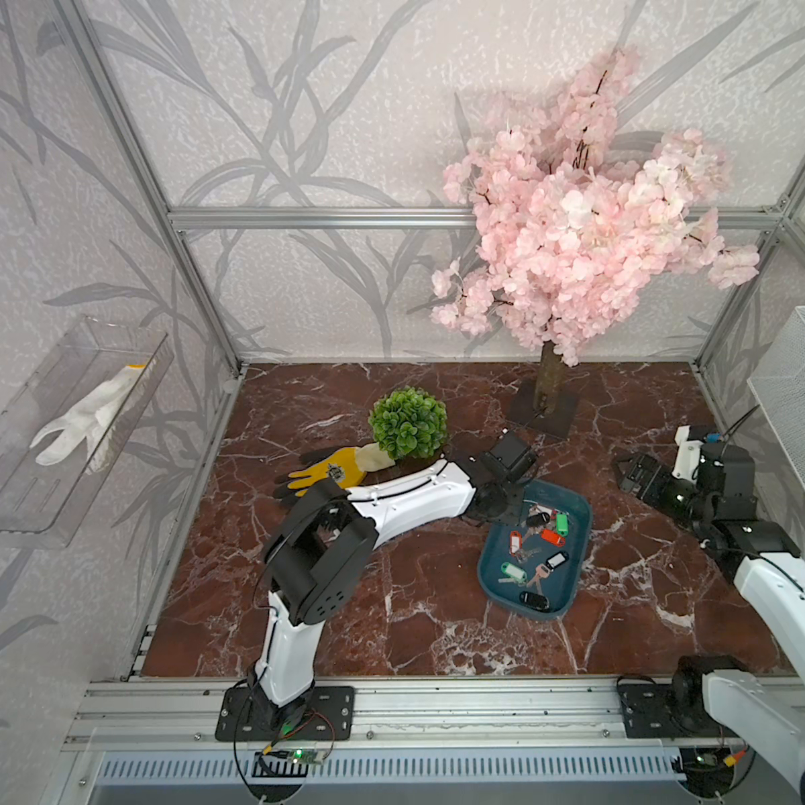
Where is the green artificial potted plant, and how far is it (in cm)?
(409, 422), 93.5 cm
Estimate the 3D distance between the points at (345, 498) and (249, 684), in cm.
34.3
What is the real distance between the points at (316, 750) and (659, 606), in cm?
59.5
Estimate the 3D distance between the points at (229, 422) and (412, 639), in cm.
63.9
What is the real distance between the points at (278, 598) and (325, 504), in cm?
12.4
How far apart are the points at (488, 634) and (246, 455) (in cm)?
61.5
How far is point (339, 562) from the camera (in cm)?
48.7
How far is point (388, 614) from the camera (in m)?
0.848
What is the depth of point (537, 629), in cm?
83.2
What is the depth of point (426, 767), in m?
0.710
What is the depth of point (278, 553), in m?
0.518
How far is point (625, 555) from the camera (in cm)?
91.8
